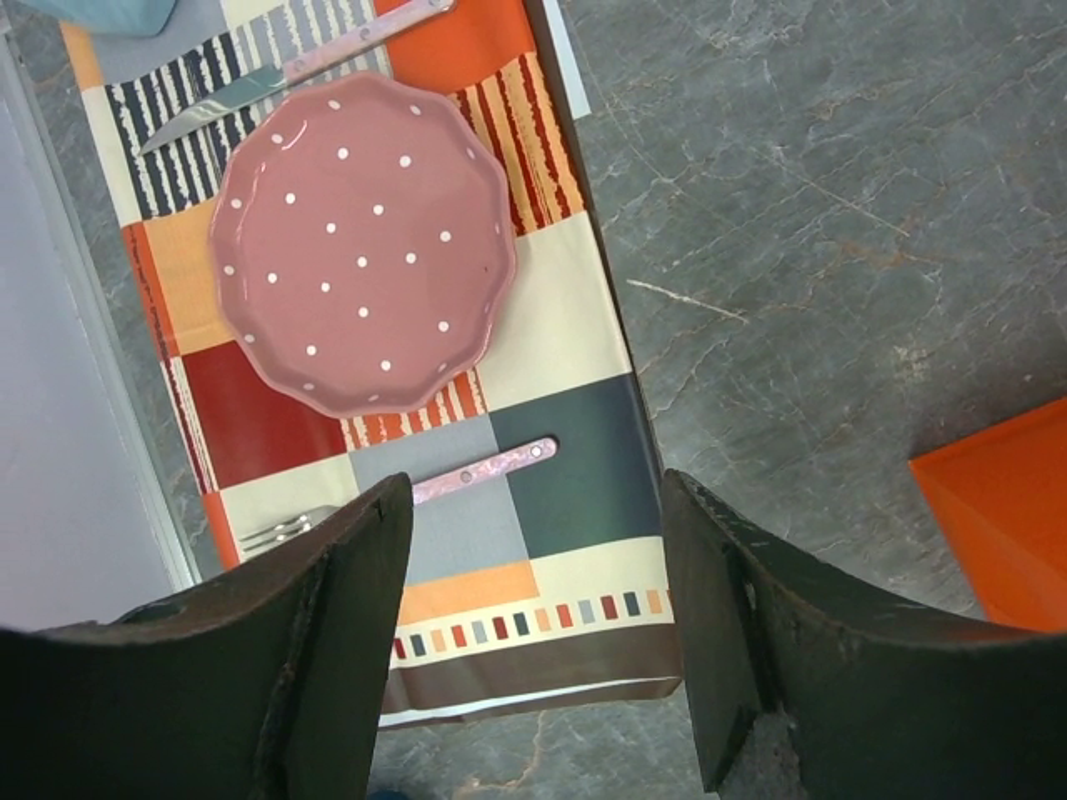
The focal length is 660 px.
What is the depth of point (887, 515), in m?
0.345
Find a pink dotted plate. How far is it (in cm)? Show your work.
Location: (364, 242)
Edges: (341, 81), (384, 410)
Apparent size = √((384 - 341)² + (410 - 81)²) = 332 px
Real size ≈ 19.2 cm
Distance from the camera = focal length × real size / apparent size = 660 × 19.2 / 332 = 38.2 cm
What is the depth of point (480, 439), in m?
0.394
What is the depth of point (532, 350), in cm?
38.0
